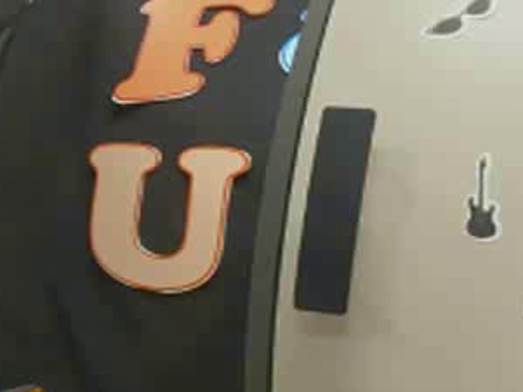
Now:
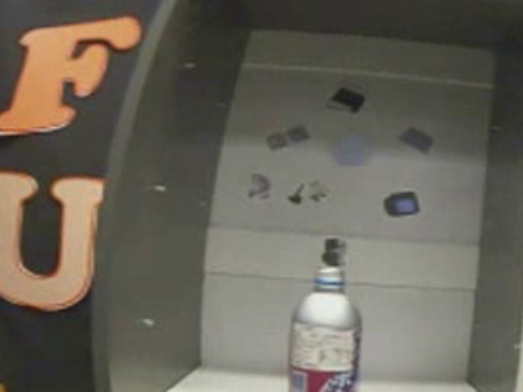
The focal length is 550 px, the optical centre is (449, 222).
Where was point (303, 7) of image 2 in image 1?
out of view
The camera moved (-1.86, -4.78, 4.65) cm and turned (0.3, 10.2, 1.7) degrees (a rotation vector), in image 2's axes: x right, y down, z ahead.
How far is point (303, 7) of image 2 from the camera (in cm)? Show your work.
In image 1: out of view, so can't triangulate
Estimated depth: about 66.2 cm
